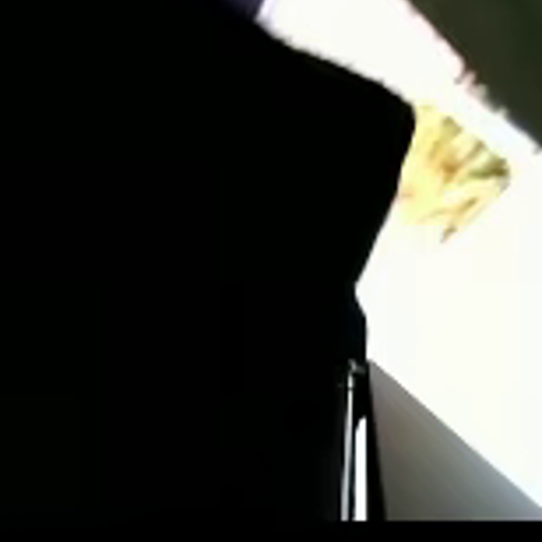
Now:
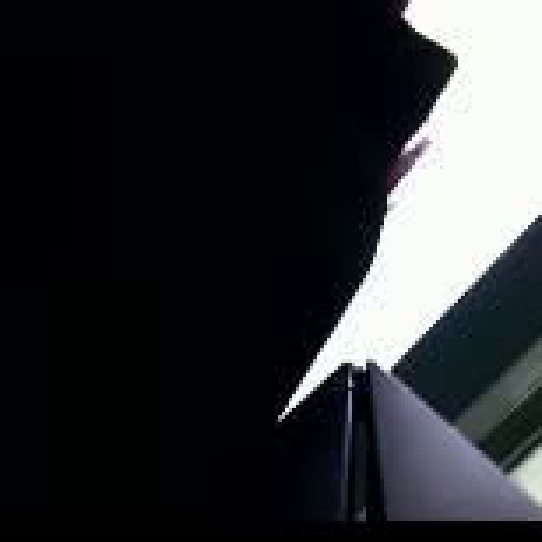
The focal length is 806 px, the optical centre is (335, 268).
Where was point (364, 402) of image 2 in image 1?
on the gripper
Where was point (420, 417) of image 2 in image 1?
on the gripper
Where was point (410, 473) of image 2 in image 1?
on the gripper
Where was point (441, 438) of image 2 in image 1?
on the gripper
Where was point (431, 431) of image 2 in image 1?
on the gripper
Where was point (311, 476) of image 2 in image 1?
on the gripper
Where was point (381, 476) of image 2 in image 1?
on the gripper
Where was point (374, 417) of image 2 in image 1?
on the gripper
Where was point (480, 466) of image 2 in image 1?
on the gripper
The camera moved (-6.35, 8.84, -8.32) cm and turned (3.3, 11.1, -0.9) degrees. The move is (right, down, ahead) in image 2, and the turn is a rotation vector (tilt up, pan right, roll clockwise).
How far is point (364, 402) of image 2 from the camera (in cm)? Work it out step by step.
In image 1: it moves with the camera, so can't triangulate
Depth by eye ~ 14.6 cm
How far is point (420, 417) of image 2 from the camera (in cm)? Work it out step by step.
In image 1: it moves with the camera, so can't triangulate
Depth by eye ~ 13.3 cm
